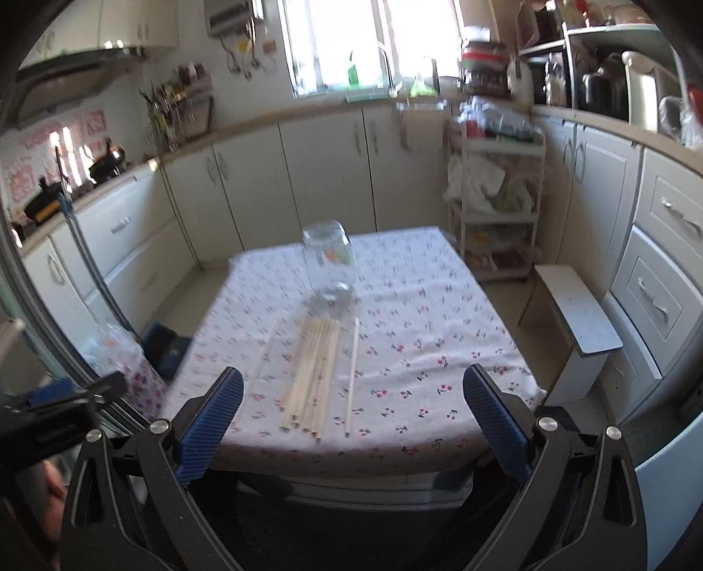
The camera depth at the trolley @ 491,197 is 0.856m.
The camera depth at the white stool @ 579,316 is 0.547m.
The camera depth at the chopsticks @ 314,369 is 0.361m.
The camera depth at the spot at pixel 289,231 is 1.335m.
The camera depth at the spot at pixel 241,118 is 1.383m.
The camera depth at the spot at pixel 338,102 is 0.910m.
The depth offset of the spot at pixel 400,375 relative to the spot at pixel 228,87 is -0.908m.
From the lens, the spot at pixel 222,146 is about 1.051m away.
